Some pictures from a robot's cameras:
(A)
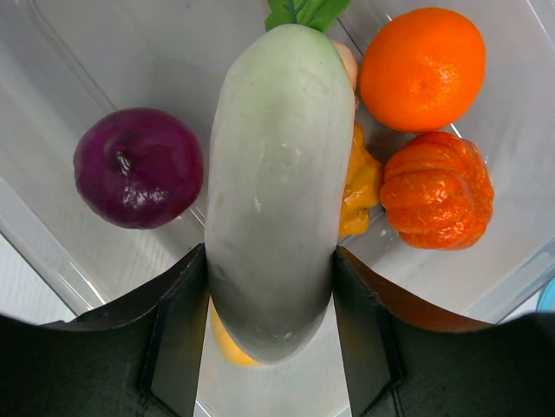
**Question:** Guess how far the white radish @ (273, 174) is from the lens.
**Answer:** around 0.114 metres

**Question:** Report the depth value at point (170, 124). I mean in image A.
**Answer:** around 0.213 metres

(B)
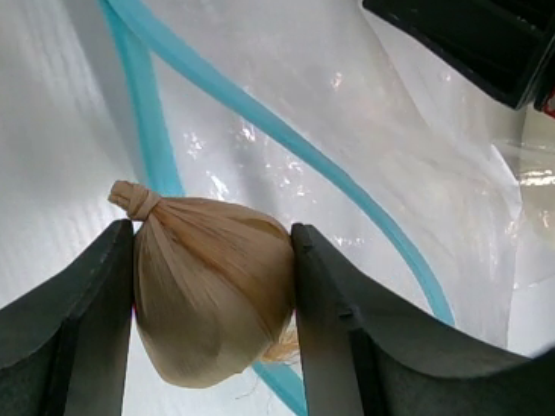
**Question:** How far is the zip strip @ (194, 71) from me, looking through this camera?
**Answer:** around 0.218 metres

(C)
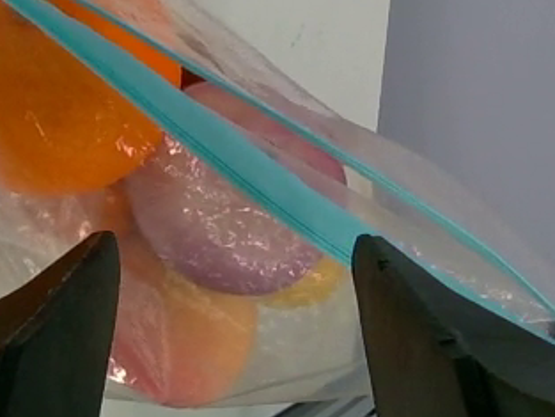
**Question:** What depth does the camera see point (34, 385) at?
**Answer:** around 0.091 metres

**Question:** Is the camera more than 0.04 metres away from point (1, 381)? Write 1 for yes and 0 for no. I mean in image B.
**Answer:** 1

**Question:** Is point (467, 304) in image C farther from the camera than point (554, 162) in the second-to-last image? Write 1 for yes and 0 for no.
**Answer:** 0

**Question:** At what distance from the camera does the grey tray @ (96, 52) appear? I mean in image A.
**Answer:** around 0.249 metres

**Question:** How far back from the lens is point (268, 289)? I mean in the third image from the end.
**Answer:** around 0.122 metres

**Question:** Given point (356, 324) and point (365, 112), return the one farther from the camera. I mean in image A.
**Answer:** point (365, 112)

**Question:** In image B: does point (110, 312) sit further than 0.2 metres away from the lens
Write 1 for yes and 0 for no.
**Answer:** 0

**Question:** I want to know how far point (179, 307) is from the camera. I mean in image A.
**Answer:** around 0.100 metres

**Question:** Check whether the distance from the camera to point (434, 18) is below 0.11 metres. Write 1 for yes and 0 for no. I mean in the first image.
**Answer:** 0

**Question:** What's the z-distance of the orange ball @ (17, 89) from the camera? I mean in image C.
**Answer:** around 0.185 metres

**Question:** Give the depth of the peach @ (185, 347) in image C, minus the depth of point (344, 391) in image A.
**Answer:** -0.051 metres

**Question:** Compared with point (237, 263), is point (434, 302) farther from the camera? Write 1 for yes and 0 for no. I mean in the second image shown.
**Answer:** 1

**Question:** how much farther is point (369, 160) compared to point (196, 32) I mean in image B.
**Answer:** around 0.056 metres

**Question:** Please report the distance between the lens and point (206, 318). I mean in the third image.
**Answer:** around 0.237 metres

